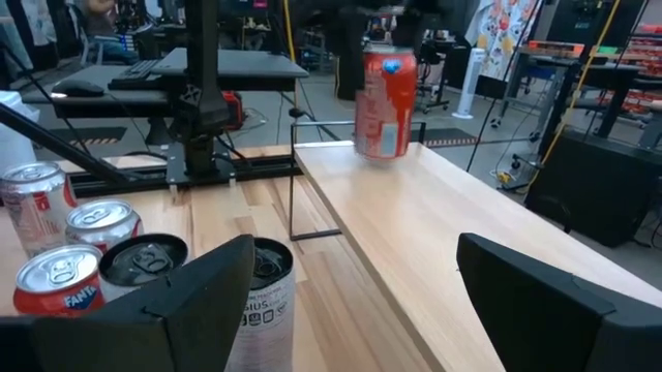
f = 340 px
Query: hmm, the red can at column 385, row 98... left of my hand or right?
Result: Going by the photo, right.
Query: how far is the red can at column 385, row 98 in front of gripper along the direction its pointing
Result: 27.9 cm more.
